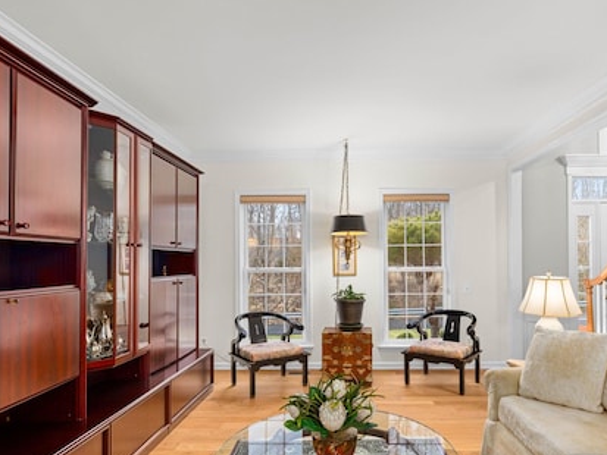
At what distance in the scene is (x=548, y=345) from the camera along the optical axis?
2.61 meters

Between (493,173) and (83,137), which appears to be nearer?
(83,137)

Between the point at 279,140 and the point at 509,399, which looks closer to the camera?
the point at 509,399

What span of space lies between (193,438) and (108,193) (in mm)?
1886

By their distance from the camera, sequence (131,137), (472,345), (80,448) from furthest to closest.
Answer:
1. (472,345)
2. (131,137)
3. (80,448)

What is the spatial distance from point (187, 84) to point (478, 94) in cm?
230

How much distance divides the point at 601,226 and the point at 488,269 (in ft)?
4.74

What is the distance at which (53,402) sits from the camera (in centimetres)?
250

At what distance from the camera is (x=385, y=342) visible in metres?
5.11

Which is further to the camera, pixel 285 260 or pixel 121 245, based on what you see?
pixel 285 260

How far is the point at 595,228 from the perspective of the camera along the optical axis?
4959mm

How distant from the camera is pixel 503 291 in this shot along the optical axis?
4.98 meters

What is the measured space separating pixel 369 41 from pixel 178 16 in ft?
3.62

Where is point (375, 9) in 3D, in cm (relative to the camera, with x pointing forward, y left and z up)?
(239, -39, 116)

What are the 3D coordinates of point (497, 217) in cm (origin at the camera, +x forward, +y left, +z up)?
(509, -235, 11)

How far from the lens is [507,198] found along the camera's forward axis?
199 inches

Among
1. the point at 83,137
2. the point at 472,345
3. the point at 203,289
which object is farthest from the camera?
the point at 203,289

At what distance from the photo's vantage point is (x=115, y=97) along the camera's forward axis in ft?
12.4

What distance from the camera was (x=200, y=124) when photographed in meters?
4.43

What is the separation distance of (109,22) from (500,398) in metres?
3.25

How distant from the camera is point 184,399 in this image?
368cm

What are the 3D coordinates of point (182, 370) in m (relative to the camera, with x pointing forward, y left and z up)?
(3.62, 0.99, -1.20)

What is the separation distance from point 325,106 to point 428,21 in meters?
1.45
